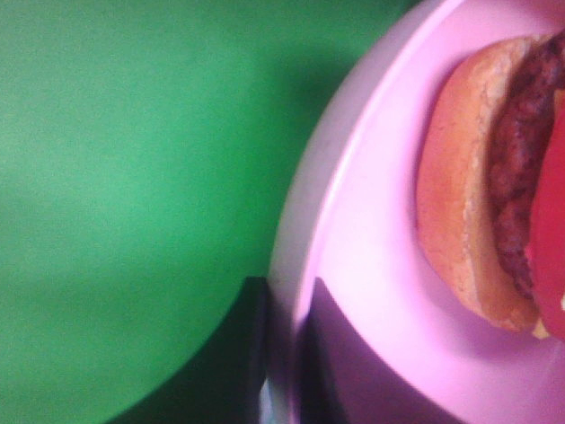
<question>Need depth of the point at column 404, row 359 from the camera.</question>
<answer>0.154 m</answer>
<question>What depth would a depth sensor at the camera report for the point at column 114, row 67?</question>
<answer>0.161 m</answer>
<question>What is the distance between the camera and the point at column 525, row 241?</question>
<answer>0.117 m</answer>
